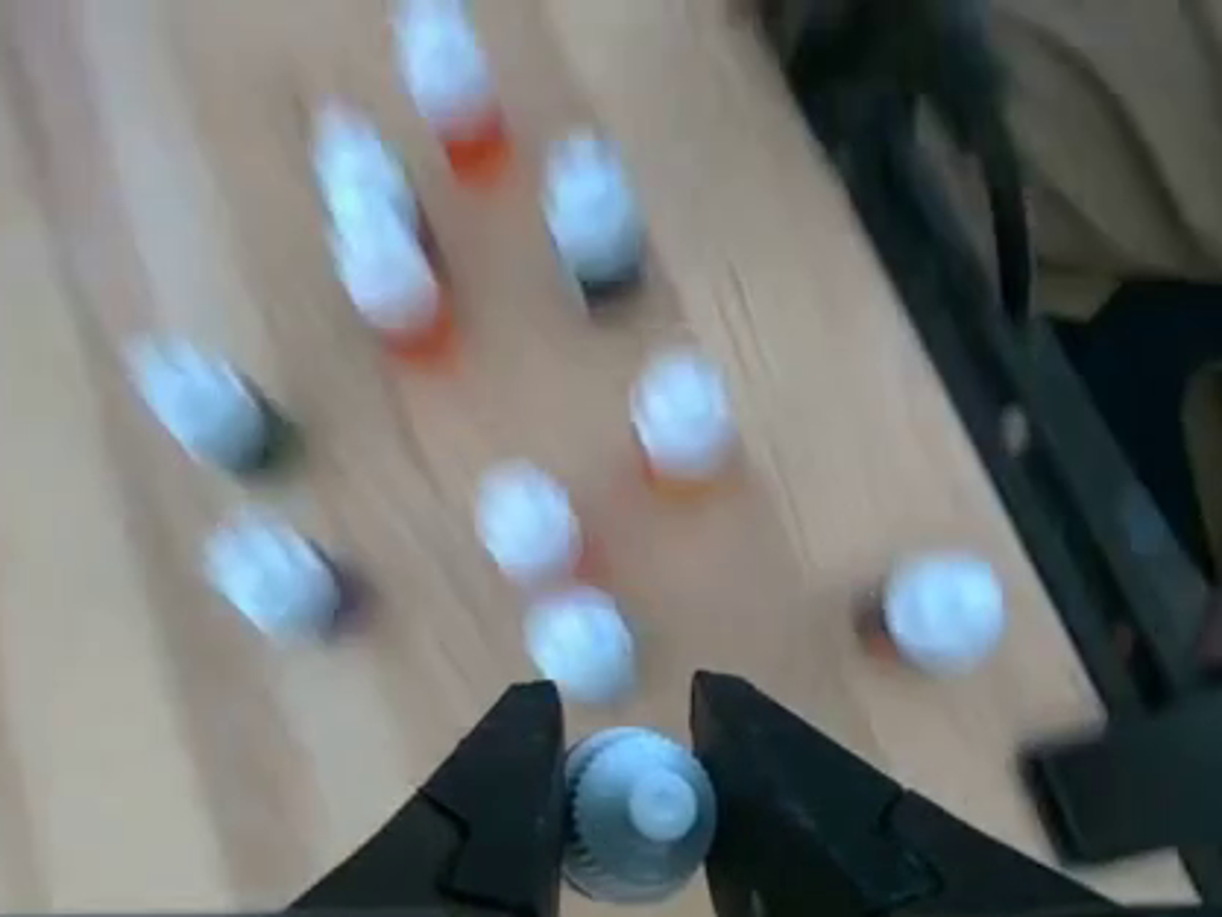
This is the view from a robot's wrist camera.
Jaw opening for the white cap @ (942, 613) in cm?
1.9 centimeters
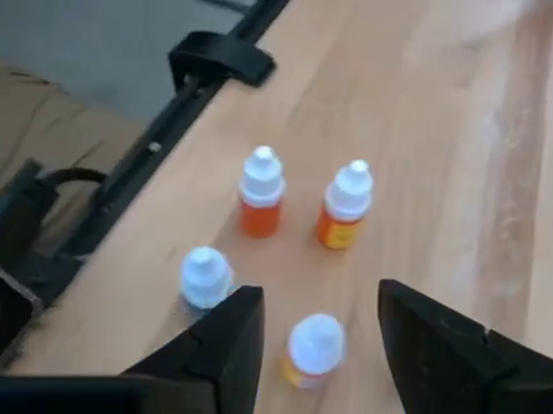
Jaw opening for the small orange bottle @ (261, 187) in cm?
1.8 centimeters
